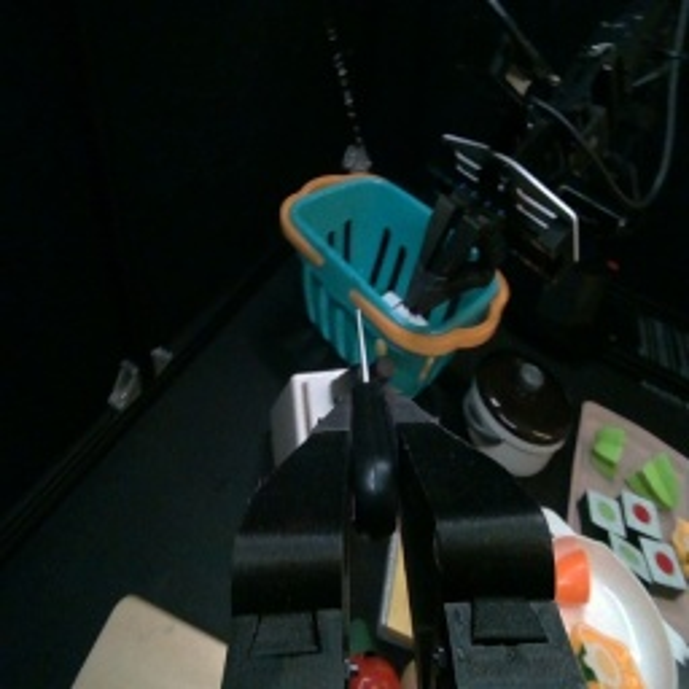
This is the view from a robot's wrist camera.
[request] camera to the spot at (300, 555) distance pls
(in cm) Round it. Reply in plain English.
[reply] The spot at (300, 555) sits 7 centimeters from the camera.
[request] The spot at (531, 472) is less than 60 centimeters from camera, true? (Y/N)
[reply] Y
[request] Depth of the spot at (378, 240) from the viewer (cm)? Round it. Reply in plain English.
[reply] Seen from the camera, the spot at (378, 240) lies at a depth of 63 centimeters.
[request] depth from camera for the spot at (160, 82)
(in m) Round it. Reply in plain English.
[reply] The spot at (160, 82) sits 0.37 meters from the camera.
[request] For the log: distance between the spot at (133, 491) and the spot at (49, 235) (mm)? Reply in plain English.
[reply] distance from the spot at (133, 491) to the spot at (49, 235) is roughly 185 millimeters
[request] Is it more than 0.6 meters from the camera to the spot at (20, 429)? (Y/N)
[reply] N
